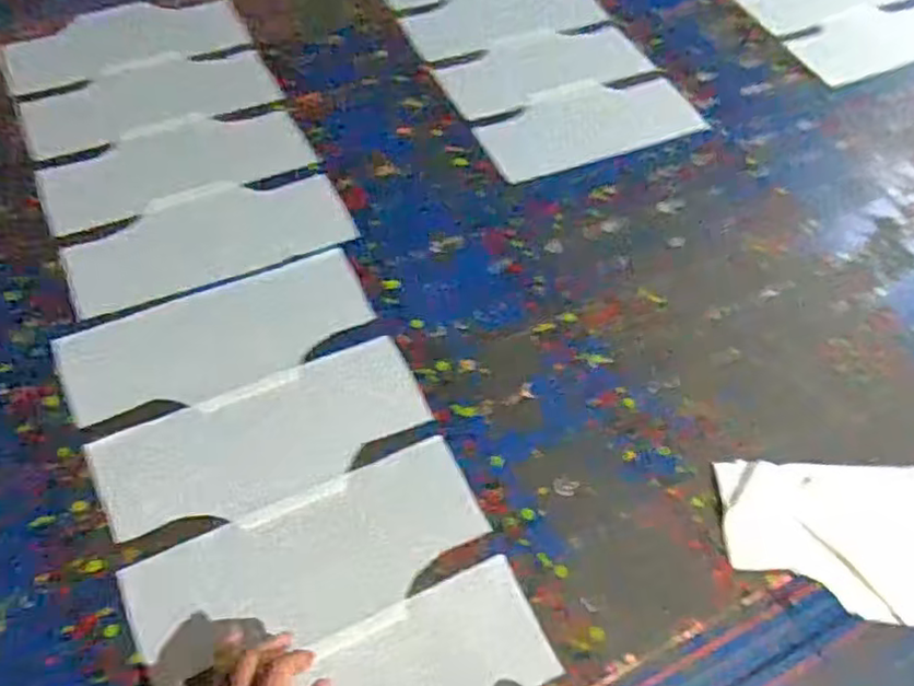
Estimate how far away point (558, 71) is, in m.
0.946
